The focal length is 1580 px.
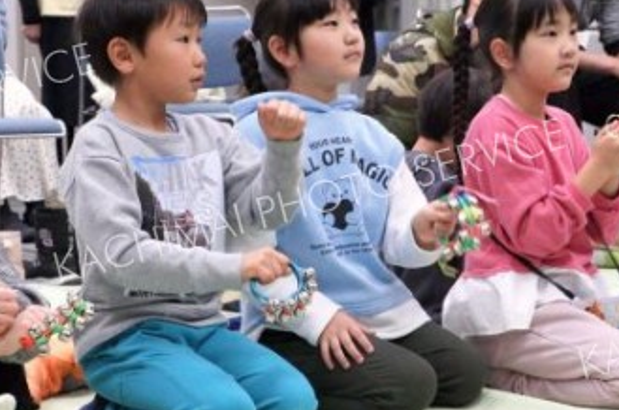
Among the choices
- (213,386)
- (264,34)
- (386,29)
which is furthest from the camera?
(386,29)

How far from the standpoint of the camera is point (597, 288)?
2304 millimetres

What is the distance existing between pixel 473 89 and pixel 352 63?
49 centimetres

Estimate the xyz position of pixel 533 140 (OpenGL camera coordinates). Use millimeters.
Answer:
(317, 92, -2235)

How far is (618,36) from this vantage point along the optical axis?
4210 millimetres

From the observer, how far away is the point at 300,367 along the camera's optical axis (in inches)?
84.3

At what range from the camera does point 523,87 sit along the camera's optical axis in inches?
89.5

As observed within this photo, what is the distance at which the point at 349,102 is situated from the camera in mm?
2296

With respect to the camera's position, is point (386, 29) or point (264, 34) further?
point (386, 29)

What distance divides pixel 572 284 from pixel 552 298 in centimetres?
5

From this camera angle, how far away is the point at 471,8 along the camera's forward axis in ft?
9.80

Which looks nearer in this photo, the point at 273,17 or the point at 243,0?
the point at 273,17

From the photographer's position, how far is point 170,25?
2051 mm

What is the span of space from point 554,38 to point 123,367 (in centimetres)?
78

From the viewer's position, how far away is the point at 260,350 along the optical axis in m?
2.07

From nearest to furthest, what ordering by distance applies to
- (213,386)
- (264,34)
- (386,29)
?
(213,386), (264,34), (386,29)

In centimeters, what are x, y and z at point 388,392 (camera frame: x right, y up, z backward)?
(10, -25, -206)

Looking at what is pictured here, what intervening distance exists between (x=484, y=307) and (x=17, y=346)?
2.62 feet

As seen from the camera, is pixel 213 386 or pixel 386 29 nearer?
pixel 213 386

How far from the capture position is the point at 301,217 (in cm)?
219

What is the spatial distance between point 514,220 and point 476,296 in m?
0.14

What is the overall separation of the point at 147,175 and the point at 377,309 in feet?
1.33

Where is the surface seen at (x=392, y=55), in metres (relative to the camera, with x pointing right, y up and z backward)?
(0.18, 0.32, -3.37)
